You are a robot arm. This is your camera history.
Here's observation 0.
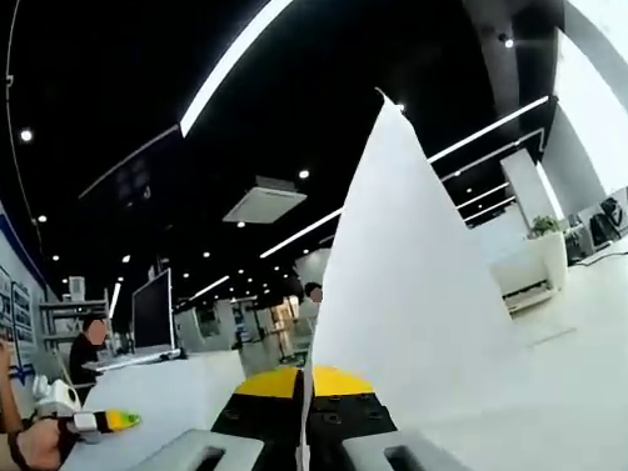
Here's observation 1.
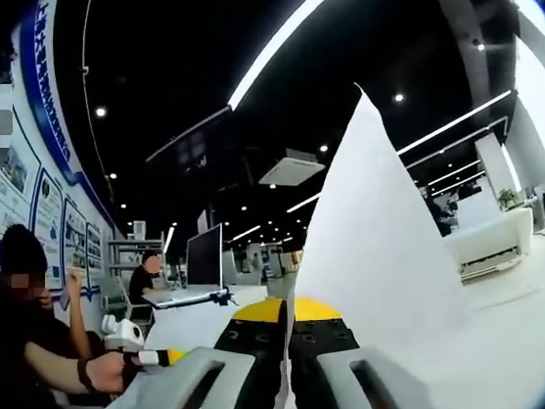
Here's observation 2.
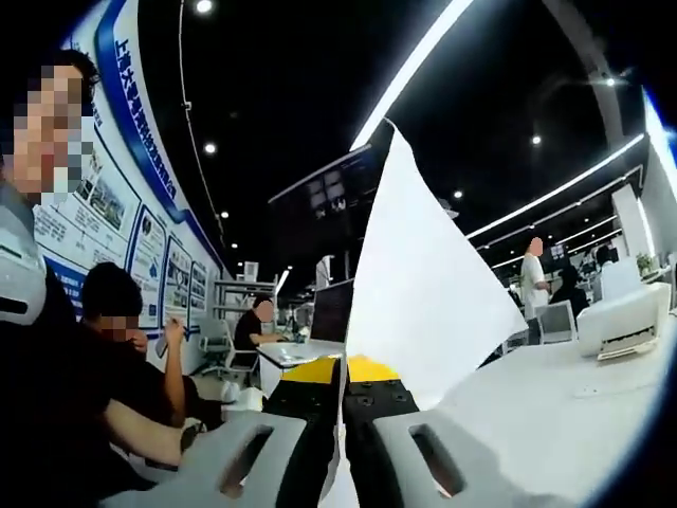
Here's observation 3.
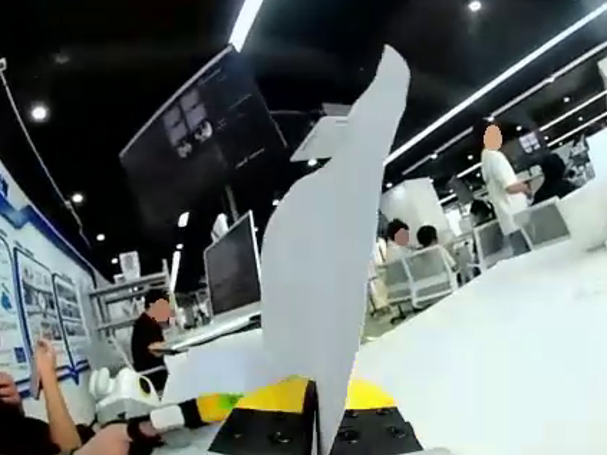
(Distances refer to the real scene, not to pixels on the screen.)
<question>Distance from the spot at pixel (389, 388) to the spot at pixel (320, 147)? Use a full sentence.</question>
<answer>The vector from the spot at pixel (320, 147) to the spot at pixel (389, 388) has a length of 3.42 meters.</answer>
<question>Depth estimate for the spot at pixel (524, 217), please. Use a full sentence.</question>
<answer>From where the picture was taken, the spot at pixel (524, 217) is about 1.76 meters away.</answer>
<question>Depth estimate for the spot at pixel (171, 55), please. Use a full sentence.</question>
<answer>In camera coordinates, the spot at pixel (171, 55) has a depth of 2.01 meters.</answer>
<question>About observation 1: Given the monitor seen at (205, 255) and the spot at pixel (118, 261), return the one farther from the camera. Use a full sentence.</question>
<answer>Ranking the monitor seen at (205, 255) and the spot at pixel (118, 261) by depth, the farther comes out as the spot at pixel (118, 261).</answer>
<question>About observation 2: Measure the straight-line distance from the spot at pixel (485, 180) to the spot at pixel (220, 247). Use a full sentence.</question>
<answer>Going straight from the spot at pixel (485, 180) to the spot at pixel (220, 247) covers 5.48 meters.</answer>
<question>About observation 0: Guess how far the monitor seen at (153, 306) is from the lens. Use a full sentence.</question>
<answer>The monitor seen at (153, 306) appears at a camera distance of 0.70 meters.</answer>
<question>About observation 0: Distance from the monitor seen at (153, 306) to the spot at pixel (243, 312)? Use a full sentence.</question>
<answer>The vector from the spot at pixel (243, 312) to the monitor seen at (153, 306) has a length of 4.82 meters.</answer>
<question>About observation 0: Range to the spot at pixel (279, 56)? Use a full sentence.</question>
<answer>Seen from the camera, the spot at pixel (279, 56) lies at a depth of 1.90 meters.</answer>
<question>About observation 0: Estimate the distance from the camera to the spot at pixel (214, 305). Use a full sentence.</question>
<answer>The depth of the spot at pixel (214, 305) is 5.27 meters.</answer>
